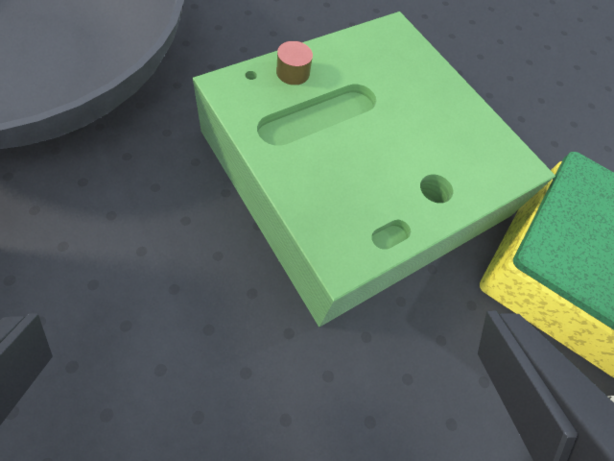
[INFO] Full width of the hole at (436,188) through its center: 0.013 meters
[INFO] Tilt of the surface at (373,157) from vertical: 90°
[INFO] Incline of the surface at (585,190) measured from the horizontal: 0°
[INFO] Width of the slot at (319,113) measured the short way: 0.016 meters
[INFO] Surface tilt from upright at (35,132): 22°
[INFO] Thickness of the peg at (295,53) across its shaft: 0.015 meters
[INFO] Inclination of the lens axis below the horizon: 62°
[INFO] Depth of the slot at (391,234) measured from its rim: 0.005 meters
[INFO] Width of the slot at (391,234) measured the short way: 0.009 meters
